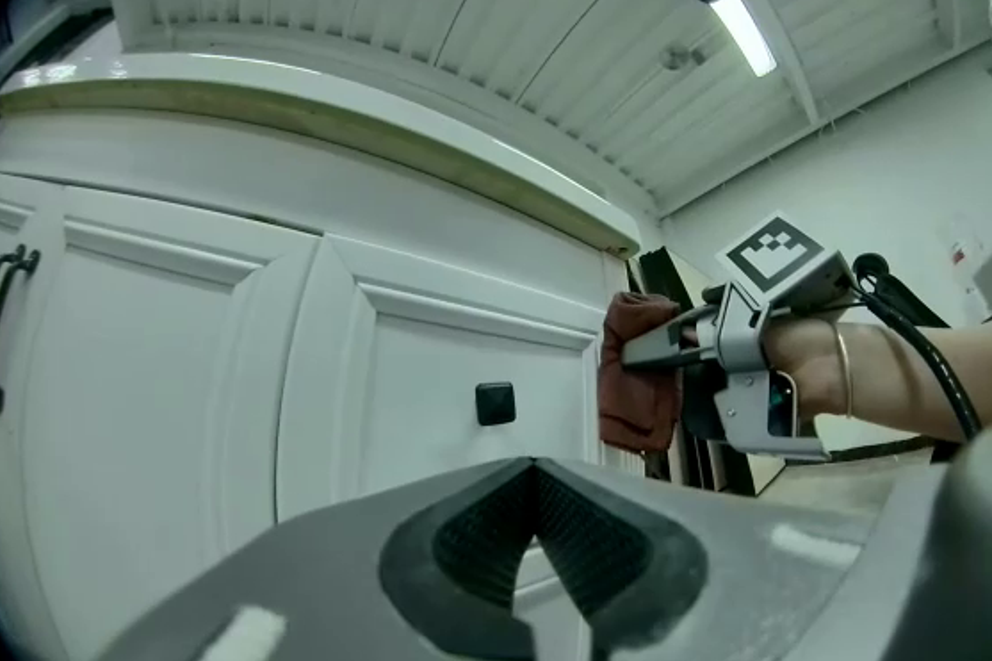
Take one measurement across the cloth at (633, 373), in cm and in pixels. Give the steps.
Physical span ≈ 7.0 cm
Edge pixels: (599, 373), (675, 373)
Apparent span = 675 - 599 = 76 px
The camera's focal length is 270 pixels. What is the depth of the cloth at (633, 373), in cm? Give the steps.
Distance from the camera = focal length * physical span / apparent span = 270 * 7.0 / 76 = 24.9 cm
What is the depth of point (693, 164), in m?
2.229
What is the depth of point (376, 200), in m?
0.196
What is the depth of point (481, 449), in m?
0.192
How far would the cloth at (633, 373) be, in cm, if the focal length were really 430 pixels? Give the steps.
Distance from the camera = focal length * physical span / apparent span = 430 * 7.0 / 76 = 39.6 cm
